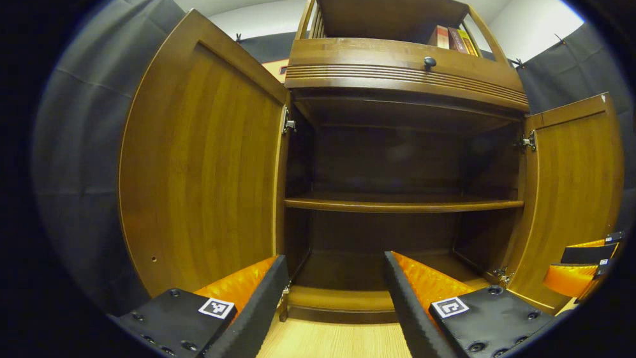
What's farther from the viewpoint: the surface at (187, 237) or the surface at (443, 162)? surface at (443, 162)
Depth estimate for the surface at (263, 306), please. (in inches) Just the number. 3.9
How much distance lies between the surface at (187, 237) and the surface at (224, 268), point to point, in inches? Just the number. 3.2
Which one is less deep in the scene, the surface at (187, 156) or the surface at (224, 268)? surface at (187, 156)
